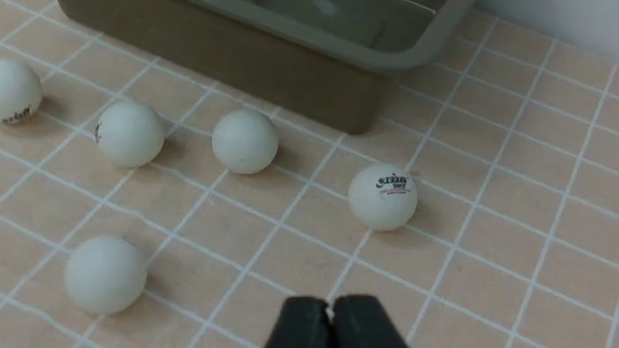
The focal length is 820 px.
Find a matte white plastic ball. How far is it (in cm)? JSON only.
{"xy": [108, 263], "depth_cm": 40.4}
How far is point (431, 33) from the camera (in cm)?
47.7
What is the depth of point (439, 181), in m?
0.52
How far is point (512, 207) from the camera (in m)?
0.51
